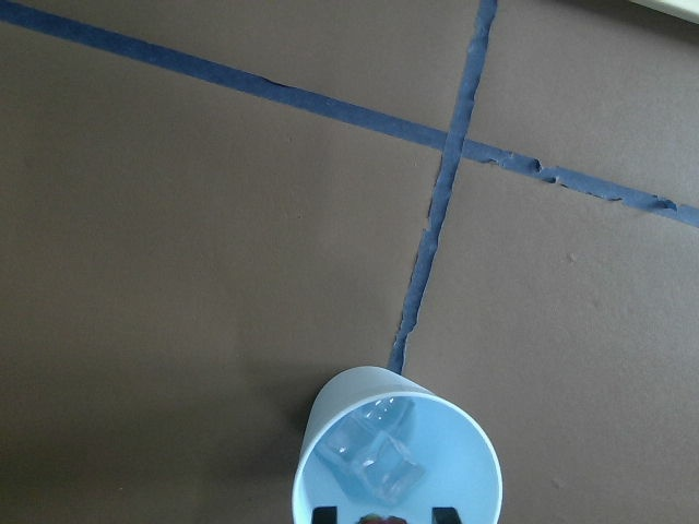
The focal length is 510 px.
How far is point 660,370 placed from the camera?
28.7 cm

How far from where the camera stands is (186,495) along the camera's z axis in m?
0.254

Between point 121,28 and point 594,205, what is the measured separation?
0.843 ft

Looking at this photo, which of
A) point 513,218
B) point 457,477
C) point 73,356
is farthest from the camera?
point 513,218

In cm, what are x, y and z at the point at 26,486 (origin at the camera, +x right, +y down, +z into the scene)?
(-15.6, 10.7, 24.4)

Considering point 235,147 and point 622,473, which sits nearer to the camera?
point 235,147

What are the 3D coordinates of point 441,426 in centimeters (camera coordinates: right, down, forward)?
(4.3, 7.5, 23.7)

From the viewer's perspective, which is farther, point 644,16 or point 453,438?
point 644,16

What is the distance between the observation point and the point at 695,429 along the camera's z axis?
292 mm

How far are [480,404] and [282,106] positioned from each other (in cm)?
18.7

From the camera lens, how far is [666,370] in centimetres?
28.7

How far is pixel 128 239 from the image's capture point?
0.245 meters

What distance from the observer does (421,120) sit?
26.2 cm

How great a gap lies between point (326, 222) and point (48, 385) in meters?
0.155

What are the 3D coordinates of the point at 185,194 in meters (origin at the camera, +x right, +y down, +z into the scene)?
(-0.080, -0.034, 0.248)

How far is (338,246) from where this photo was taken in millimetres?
259

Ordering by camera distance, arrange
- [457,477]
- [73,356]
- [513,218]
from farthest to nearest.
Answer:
[513,218] > [73,356] > [457,477]

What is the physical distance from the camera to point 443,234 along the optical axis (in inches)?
10.47

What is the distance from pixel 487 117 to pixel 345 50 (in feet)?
0.266

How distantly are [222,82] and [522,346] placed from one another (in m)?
0.207

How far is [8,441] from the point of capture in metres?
0.242

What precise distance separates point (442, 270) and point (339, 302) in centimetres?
5.7
